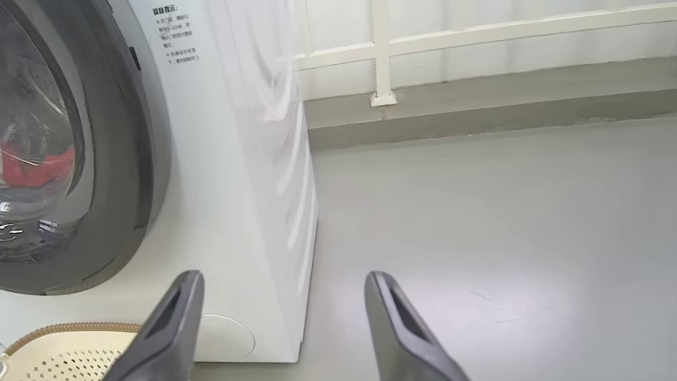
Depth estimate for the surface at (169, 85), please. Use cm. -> 37.9
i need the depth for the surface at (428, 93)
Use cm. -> 140.0
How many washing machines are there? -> There is one washing machine.
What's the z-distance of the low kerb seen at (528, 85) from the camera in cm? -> 134.5
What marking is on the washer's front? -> There is dark printed text in Chinese characters near the top.
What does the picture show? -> A gripper's two jaws reach over a smooth grey floor beside a white front-loading washing machine, with a basket at the lower left and a white railing behind.
